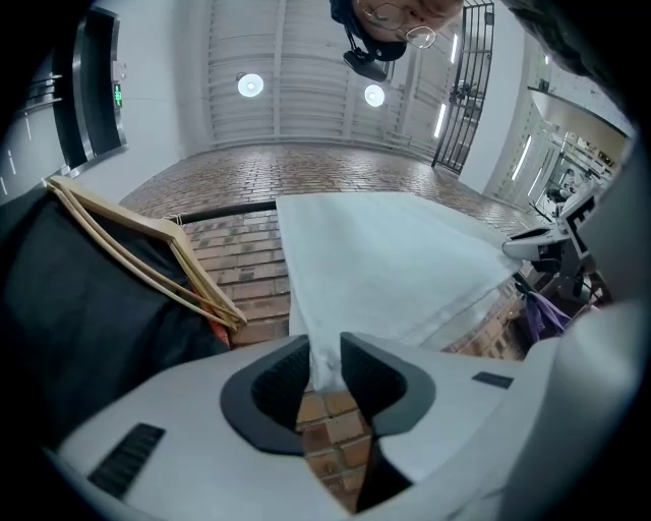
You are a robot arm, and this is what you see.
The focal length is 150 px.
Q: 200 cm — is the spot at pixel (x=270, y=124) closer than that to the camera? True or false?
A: false
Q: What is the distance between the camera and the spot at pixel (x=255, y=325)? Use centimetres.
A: The depth is 33 cm.
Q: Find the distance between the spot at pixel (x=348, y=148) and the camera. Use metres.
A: That's 2.88 m.
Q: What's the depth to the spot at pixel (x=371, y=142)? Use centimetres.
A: Roughly 390 cm from the viewpoint.
